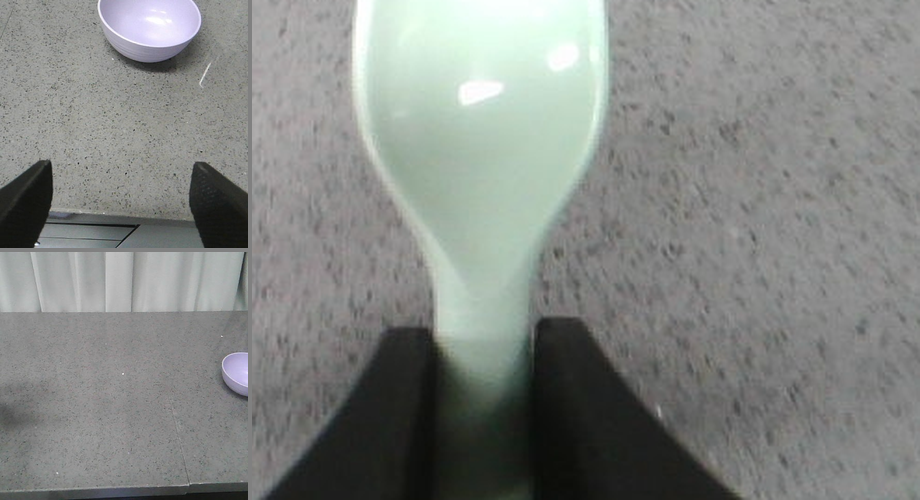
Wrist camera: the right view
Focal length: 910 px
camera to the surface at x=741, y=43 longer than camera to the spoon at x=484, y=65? Yep.
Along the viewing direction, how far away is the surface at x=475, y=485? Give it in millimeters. Depth: 114 mm.
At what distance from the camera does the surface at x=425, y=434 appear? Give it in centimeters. I'd say 10.1 cm.
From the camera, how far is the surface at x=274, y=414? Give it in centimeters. The depth is 27.7 cm.
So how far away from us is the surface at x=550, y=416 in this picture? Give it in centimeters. Depth: 10.4 cm.
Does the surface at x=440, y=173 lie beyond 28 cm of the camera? Nope.
